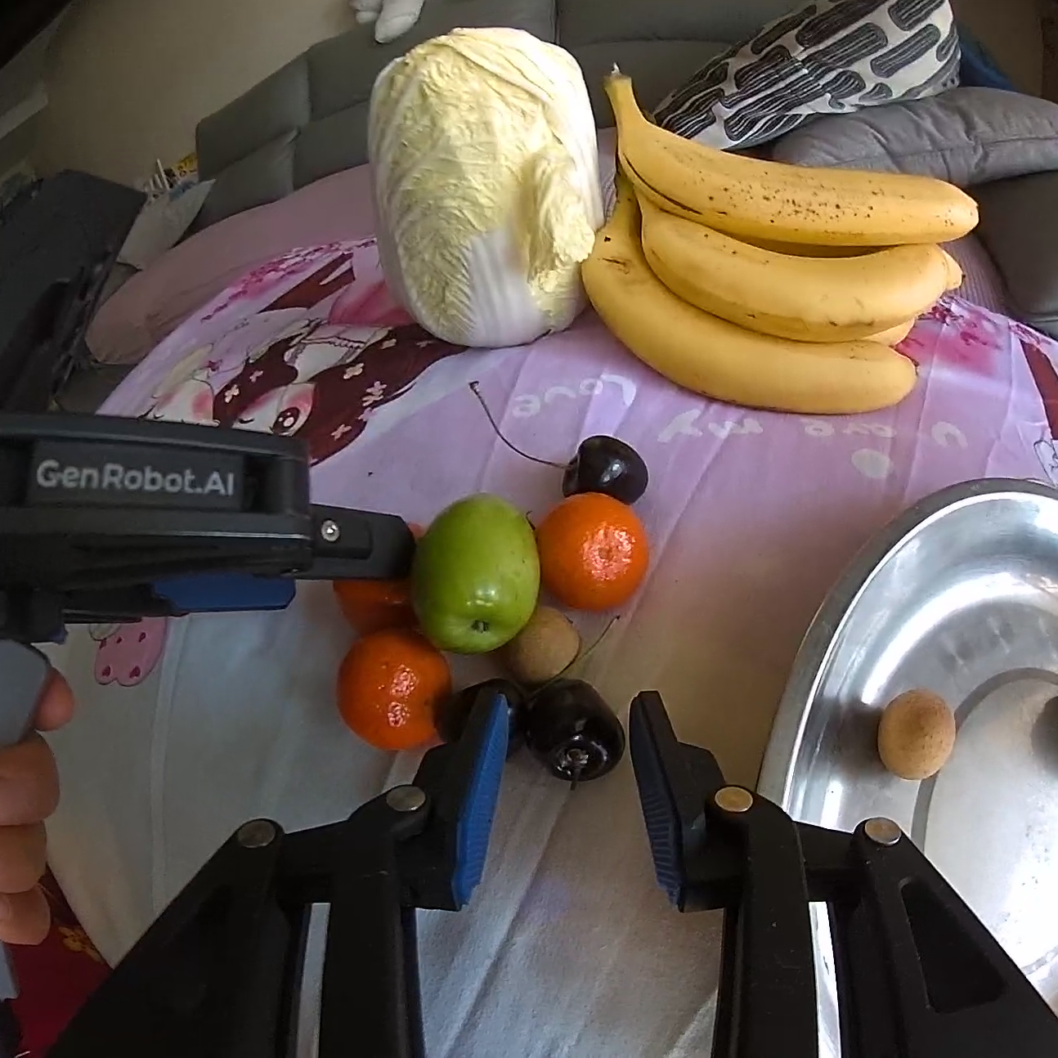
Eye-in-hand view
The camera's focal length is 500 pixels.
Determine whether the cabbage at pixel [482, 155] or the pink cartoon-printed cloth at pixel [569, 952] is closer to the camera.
the pink cartoon-printed cloth
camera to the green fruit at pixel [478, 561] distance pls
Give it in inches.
about 5.0 in
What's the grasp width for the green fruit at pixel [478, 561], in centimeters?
about 3.5 cm
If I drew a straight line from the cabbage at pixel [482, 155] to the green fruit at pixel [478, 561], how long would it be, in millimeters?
about 156 mm
